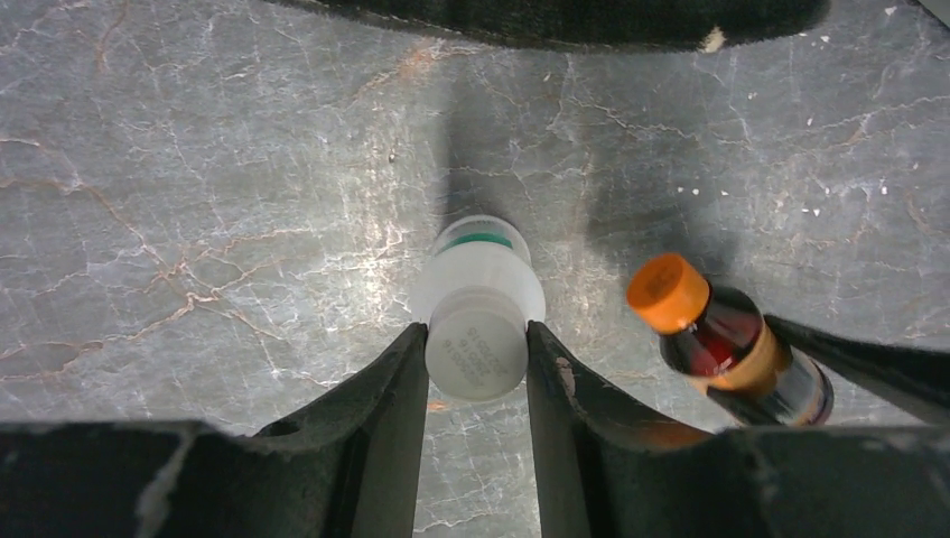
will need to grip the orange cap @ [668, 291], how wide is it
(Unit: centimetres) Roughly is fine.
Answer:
Approx. 3 cm.
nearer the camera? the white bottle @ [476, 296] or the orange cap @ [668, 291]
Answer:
The white bottle.
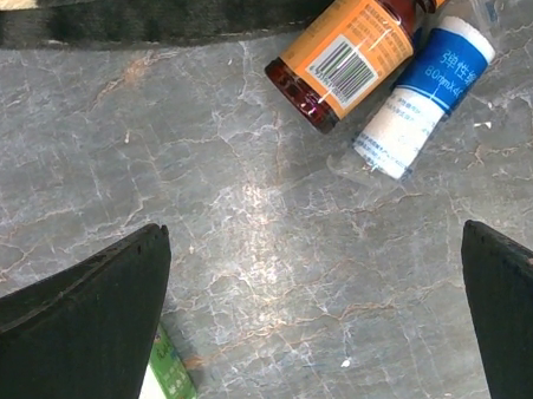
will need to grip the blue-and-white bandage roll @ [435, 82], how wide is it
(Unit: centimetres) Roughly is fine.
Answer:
Approx. 3 cm.
